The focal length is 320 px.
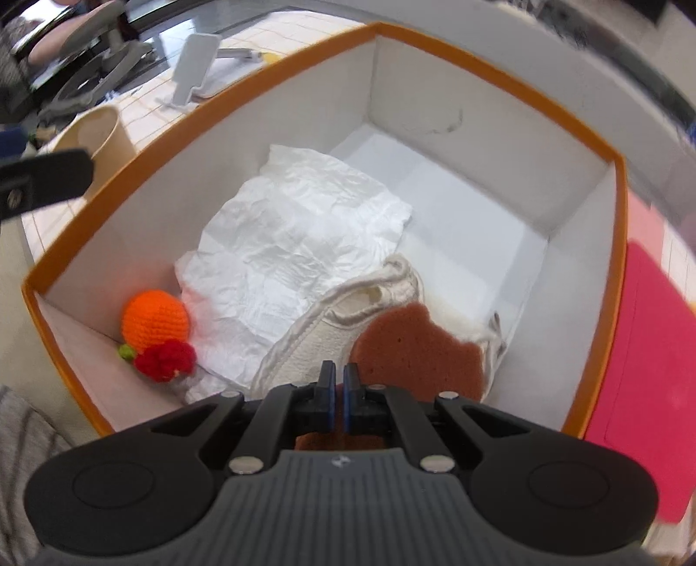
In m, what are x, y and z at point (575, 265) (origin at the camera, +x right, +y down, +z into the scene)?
(0.140, -0.017, 0.161)

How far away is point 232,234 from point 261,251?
2.1cm

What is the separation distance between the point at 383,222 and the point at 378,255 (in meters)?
0.03

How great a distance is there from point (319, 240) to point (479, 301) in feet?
0.40

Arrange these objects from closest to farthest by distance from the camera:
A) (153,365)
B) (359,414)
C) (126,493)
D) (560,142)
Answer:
(126,493)
(359,414)
(153,365)
(560,142)

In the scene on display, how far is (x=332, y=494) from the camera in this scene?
0.05 m

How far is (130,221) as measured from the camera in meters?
0.14

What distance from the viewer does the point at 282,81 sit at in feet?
0.55

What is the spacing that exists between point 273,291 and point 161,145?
0.10 metres

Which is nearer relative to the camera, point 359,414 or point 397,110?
point 359,414

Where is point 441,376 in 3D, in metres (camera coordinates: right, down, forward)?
(0.049, 0.041, 0.155)

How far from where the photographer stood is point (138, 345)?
0.15 meters

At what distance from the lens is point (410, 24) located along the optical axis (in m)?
1.24

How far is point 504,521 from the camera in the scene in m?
0.04

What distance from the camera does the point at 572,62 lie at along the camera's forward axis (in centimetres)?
86.1

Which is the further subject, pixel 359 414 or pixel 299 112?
pixel 299 112

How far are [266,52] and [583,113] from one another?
4.745ft

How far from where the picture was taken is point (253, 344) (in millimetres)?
175

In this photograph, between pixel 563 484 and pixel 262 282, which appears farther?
pixel 262 282

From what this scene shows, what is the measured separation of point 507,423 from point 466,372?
0.313 feet

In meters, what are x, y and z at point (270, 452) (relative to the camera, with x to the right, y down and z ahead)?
(-0.014, 0.032, 0.059)

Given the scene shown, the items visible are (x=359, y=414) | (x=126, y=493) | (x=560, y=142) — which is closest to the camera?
(x=126, y=493)

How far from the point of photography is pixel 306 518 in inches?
1.78
